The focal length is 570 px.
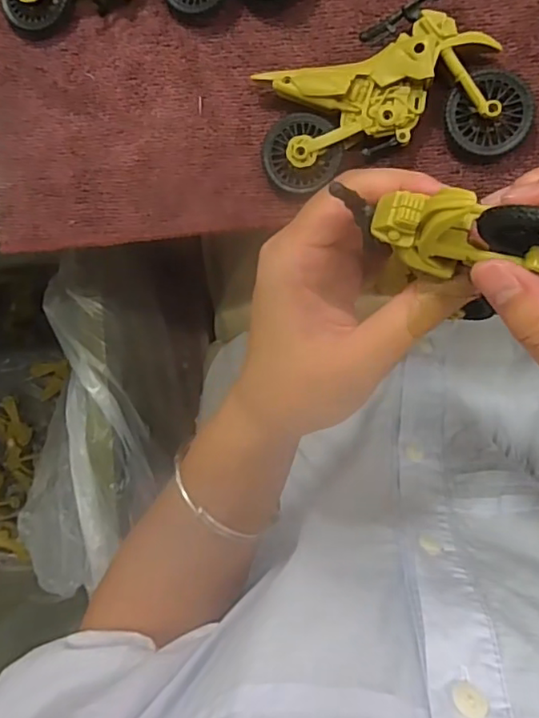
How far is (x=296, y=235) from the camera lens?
20.4 cm

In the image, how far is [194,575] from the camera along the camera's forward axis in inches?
11.55

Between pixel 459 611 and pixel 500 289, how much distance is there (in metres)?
0.128

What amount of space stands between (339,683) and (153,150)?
0.233m

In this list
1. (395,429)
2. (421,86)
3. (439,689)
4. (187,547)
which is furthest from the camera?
(395,429)

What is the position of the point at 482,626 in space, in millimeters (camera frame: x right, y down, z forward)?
(78, 94, 223)

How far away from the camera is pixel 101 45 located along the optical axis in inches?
10.56

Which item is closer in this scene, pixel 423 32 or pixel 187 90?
pixel 423 32

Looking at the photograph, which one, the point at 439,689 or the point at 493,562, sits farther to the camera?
the point at 493,562

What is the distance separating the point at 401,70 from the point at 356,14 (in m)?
0.043

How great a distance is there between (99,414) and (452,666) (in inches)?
11.25

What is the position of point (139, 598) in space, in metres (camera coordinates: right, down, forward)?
(-0.062, 0.113, 0.303)

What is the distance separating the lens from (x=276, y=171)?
0.256 meters

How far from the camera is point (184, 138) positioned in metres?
0.269

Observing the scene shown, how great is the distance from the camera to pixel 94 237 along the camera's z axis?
28.7cm

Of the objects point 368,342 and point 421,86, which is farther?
point 421,86

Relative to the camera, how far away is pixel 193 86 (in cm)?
26.4

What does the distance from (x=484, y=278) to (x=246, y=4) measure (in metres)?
0.183

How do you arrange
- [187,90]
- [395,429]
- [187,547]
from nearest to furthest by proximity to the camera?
[187,90] < [187,547] < [395,429]

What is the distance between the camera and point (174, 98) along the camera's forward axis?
0.876 feet

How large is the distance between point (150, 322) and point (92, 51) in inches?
9.98

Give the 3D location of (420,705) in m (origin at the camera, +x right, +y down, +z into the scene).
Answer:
(0.050, 0.110, 0.204)

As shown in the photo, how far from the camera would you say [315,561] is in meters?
0.262
